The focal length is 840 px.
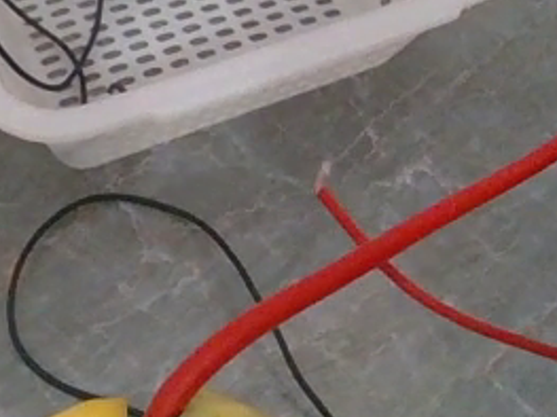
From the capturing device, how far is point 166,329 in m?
0.383

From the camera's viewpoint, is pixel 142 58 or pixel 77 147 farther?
pixel 142 58

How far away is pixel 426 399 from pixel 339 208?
95 millimetres

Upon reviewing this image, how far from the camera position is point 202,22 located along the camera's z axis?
45.5 cm

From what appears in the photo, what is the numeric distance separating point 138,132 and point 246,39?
0.106 meters

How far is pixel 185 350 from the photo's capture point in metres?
0.381

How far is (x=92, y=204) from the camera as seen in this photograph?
403 mm

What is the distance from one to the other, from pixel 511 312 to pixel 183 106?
19.6 cm

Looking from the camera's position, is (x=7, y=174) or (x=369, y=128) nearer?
(x=7, y=174)

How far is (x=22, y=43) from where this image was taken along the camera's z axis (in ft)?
1.401

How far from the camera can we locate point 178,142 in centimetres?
42.7

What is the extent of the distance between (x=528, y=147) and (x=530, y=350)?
114 millimetres

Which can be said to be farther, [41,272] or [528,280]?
[528,280]

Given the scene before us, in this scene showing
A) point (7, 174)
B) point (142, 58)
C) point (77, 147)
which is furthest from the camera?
point (142, 58)

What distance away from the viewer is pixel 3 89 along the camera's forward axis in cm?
30.4

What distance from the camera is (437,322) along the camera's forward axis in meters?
0.408

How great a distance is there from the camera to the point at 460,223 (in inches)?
17.09

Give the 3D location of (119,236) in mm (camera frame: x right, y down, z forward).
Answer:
(-77, 13, 398)

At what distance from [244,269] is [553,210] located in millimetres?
162

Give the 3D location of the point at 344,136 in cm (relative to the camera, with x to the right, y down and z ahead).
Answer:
(3.3, -3.8, 44.5)

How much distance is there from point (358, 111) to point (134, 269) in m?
0.150

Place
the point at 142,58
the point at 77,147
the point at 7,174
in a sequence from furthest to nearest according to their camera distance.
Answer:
the point at 142,58 → the point at 7,174 → the point at 77,147

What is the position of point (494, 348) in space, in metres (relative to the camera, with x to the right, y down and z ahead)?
(0.096, 0.062, 0.408)
